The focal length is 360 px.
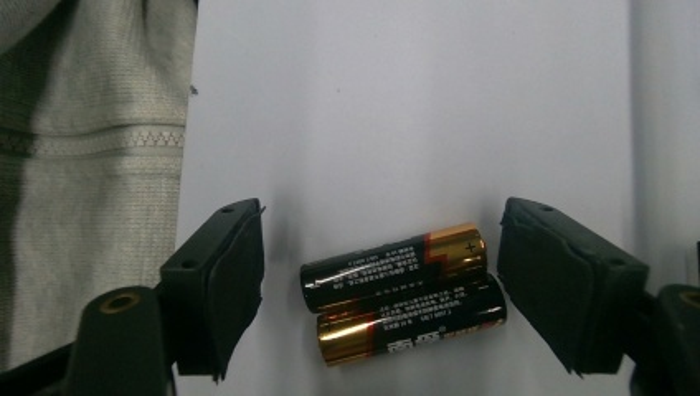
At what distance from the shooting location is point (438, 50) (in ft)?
0.361

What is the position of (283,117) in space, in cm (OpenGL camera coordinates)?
(-2.1, 2.5, -11.2)

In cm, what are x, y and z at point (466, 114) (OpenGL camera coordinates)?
(3.5, 2.5, -10.8)

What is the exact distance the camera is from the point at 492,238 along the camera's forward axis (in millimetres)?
104

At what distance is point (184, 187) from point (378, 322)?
0.073 m

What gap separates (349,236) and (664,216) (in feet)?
0.294

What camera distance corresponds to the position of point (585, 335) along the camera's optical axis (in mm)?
62

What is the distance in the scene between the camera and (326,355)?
9.2cm

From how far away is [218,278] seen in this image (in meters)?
0.064

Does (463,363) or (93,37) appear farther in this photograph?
(93,37)

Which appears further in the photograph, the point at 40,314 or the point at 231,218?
the point at 40,314

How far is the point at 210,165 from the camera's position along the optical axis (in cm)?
11.3

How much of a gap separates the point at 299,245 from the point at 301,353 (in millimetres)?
32

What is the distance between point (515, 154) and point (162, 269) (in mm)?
96

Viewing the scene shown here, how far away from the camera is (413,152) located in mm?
108

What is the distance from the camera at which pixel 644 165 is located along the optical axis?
4.03 inches

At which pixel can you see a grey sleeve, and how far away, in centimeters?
(91, 124), 13.6 centimeters

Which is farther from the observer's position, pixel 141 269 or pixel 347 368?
pixel 141 269
